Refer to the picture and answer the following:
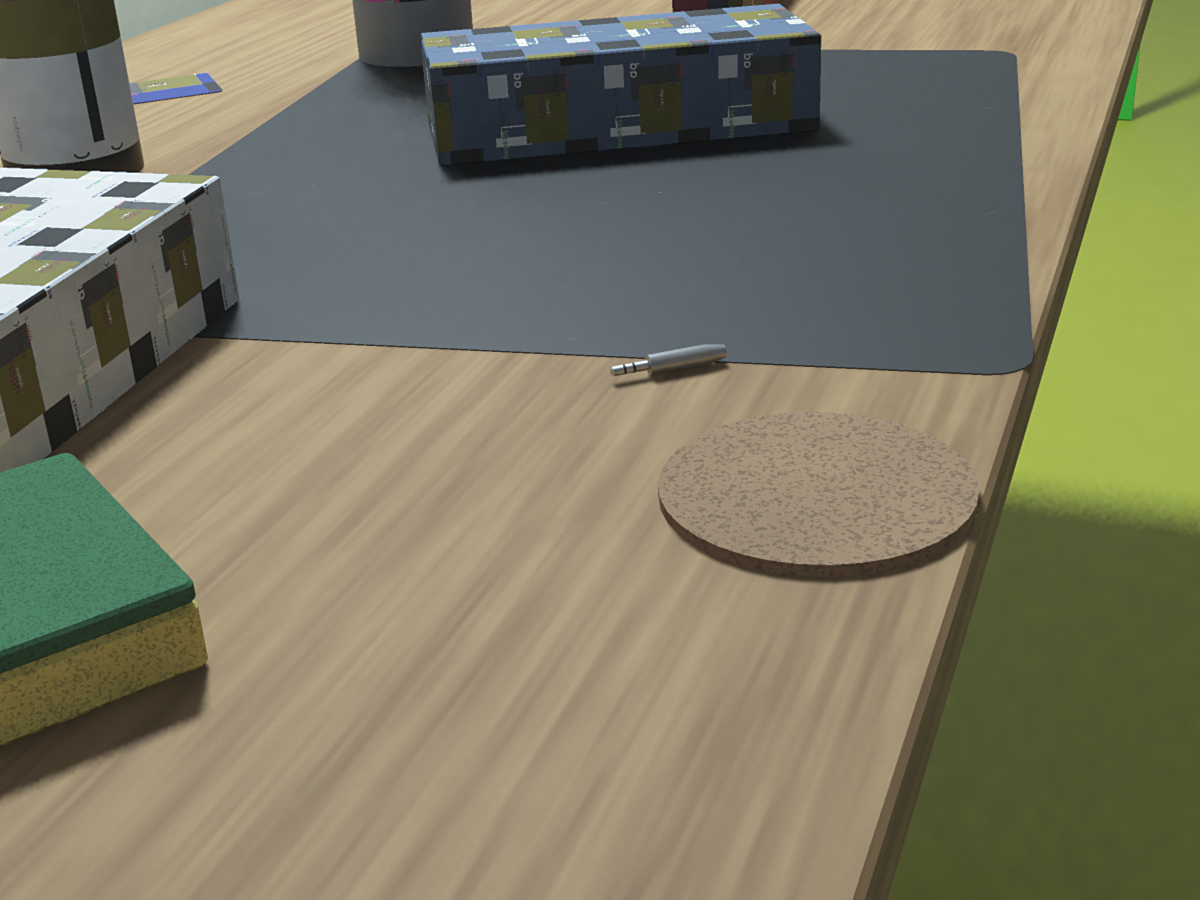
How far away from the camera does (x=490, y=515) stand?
0.468 metres

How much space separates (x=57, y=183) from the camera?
2.007 feet

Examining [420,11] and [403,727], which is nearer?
[403,727]

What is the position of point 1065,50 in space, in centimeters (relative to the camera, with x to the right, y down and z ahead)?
(28.3, -24.3, 94.5)

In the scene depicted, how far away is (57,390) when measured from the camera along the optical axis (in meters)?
0.518

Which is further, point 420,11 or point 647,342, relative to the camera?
point 420,11

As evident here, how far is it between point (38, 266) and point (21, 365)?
1.79 inches

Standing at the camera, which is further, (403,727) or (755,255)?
(755,255)

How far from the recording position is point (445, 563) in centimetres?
44.5

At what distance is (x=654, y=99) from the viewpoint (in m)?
0.792

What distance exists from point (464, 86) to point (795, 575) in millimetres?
423

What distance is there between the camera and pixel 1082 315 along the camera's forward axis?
231.1 cm

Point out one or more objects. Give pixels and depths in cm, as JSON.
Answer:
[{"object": "box", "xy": [620, 83], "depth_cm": 78.5}]

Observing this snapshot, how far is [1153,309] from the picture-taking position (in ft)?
7.606

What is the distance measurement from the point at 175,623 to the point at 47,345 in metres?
0.160

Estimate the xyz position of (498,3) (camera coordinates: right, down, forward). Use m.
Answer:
(-0.075, -0.331, 1.153)

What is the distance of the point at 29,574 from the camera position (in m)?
0.399

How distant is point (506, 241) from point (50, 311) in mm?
227
